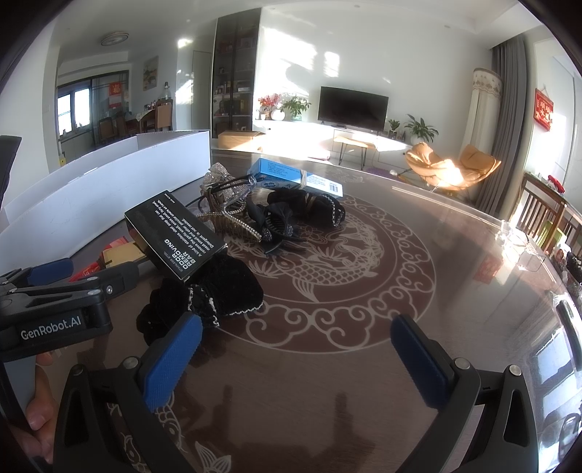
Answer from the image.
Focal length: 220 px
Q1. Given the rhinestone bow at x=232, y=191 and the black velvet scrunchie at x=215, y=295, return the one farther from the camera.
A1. the rhinestone bow

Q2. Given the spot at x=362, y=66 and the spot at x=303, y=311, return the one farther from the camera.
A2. the spot at x=362, y=66

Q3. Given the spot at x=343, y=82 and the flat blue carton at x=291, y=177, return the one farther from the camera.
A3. the spot at x=343, y=82

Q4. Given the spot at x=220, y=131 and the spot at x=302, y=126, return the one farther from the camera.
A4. the spot at x=220, y=131

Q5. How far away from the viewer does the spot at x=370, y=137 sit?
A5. 2.46 m

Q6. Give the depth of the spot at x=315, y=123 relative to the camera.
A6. 2.72 m

